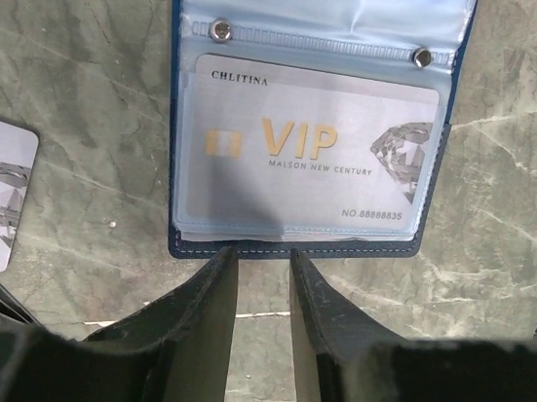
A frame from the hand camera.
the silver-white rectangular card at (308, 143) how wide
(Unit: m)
0.058 m.
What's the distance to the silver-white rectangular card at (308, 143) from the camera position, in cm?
14.6 cm.
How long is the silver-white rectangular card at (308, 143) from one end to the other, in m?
0.094 m.
